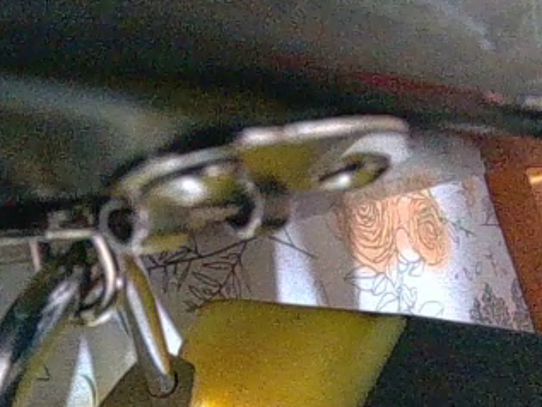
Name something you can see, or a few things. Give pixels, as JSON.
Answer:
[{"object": "flat silvery key", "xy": [313, 153]}]

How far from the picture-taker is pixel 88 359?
11.7 centimetres

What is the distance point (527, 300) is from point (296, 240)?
0.18 metres

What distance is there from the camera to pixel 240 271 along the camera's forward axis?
156 mm

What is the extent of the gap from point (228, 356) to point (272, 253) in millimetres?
57

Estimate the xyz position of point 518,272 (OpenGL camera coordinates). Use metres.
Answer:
(0.110, -0.031, -0.309)

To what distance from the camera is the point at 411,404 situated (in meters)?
0.10

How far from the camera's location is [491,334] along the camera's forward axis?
0.10 meters

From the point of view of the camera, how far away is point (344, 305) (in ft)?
0.62

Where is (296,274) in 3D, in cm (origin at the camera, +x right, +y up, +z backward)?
(0.6, -1.8, -17.4)

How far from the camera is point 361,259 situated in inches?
7.97

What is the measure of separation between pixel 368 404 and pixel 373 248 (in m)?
0.11

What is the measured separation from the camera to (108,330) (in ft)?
0.40

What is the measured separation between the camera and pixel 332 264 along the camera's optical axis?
18.9 centimetres
